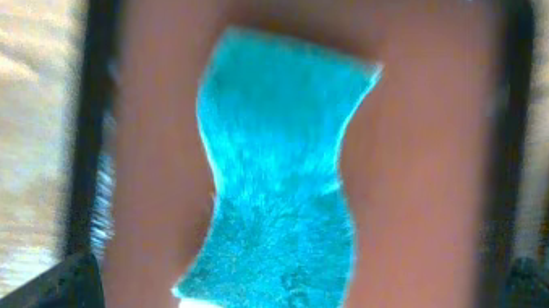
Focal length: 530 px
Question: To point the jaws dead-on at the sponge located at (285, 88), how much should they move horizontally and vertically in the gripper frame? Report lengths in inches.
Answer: left: 0.2 in; down: 0.9 in

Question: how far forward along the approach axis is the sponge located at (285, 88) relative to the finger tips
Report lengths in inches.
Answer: 5.2 in

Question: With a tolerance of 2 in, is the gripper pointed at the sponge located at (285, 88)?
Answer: yes

